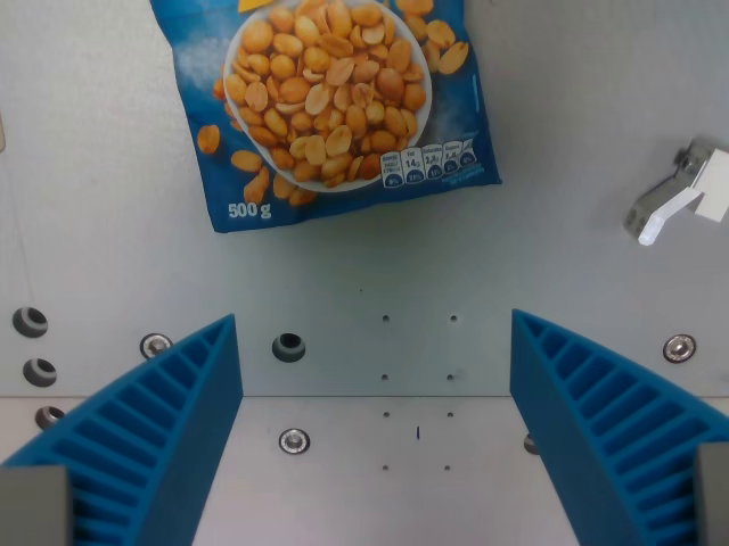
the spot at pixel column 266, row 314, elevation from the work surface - 0 cm
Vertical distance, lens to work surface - 33 cm
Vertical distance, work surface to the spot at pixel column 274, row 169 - 2 cm
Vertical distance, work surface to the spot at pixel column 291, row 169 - 2 cm
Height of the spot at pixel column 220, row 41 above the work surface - 3 cm
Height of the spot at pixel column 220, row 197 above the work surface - 2 cm
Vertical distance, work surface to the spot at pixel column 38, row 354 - 0 cm
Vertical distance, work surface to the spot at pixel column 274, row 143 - 2 cm
